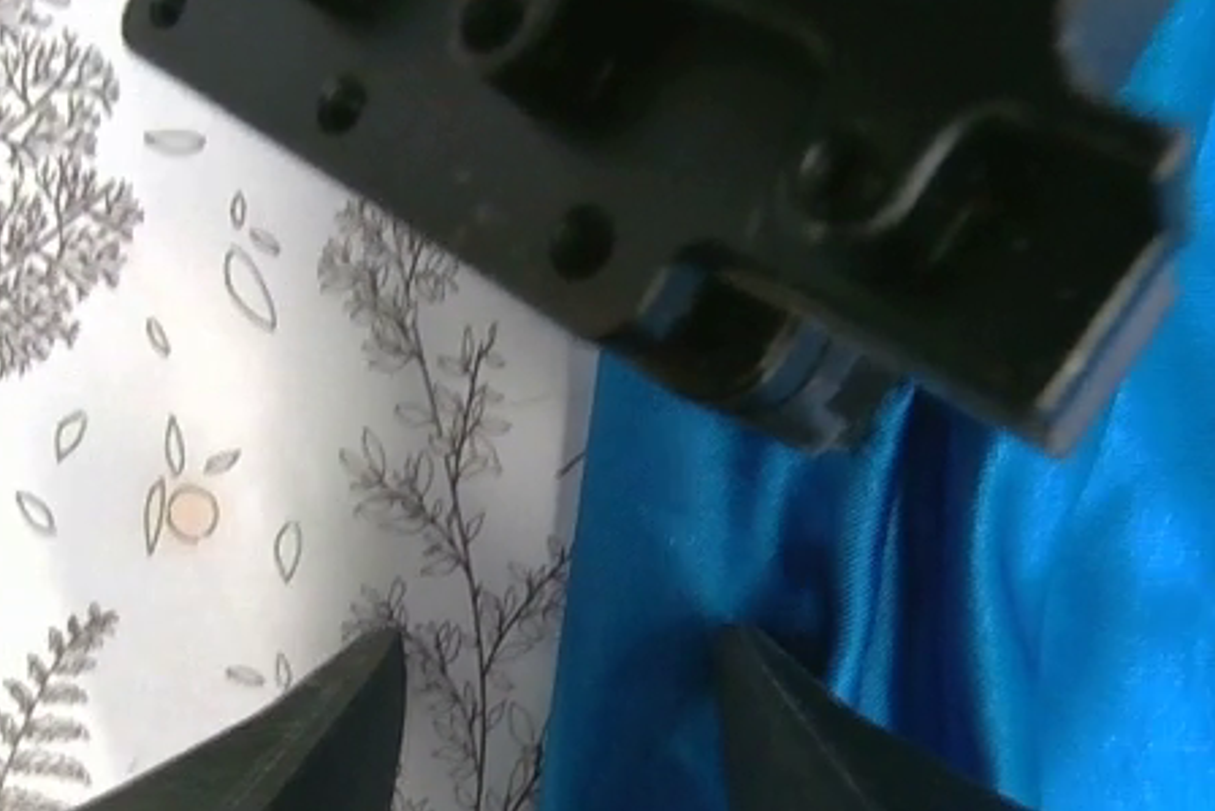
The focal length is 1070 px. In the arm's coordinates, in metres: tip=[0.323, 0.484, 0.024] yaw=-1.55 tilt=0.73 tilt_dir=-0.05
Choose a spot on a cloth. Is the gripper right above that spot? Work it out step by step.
Cloth: at (1167, 636)
Going straight down, the gripper lands at: (557, 650)
Offset right in the image ≈ 0.090 m
Offset up in the image ≈ 0.000 m
Image right, in the arm's axes = (cos(yaw), sin(yaw)) = (cos(-1.55), sin(-1.55)) = (0.021, -1.000)
Image up, in the arm's axes = (-sin(yaw), cos(yaw)) = (1.000, 0.021)
Move = offset right * image right + offset up * image up = 0.090 * (0.021, -1.000) + 0.000 * (1.000, 0.021) = (0.002, -0.090) m
New position = tip + move = (0.323, 0.484) + (0.002, -0.090) = (0.325, 0.394) m
Length of the move = sqrt(0.002^2 + (-0.090)^2) = 0.090 m
Lined up (within 0.02 m)? 0.090 >= 0.02, so no
